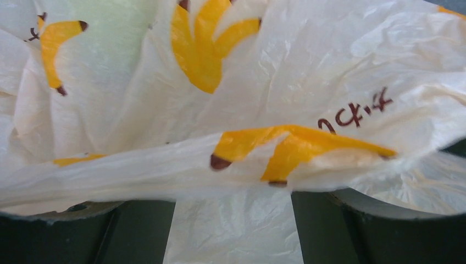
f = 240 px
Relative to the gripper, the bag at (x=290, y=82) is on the right.
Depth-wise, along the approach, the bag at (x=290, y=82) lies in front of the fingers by 0.071 m.
